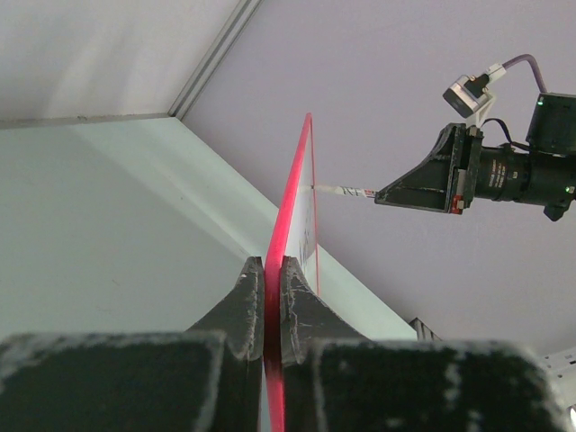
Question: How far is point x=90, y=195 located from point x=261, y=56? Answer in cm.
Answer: 49.5 cm

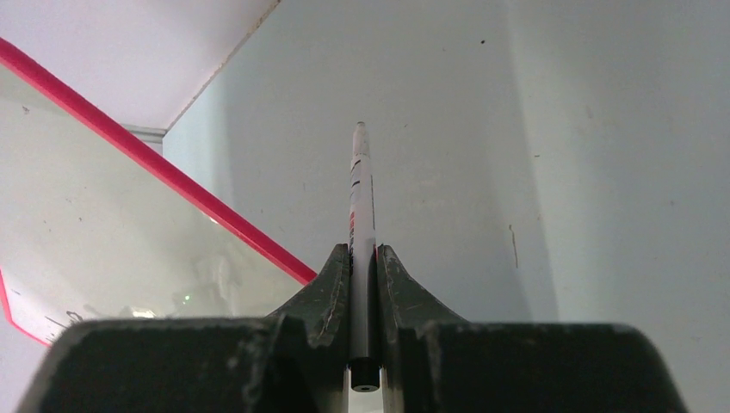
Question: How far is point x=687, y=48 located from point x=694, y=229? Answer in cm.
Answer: 8.0 cm

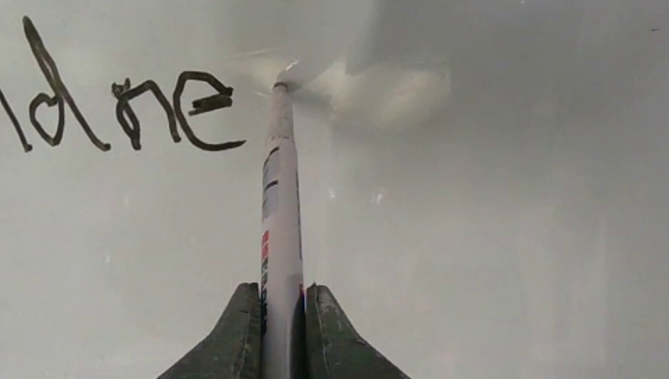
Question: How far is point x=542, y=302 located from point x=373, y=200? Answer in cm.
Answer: 8.1 cm

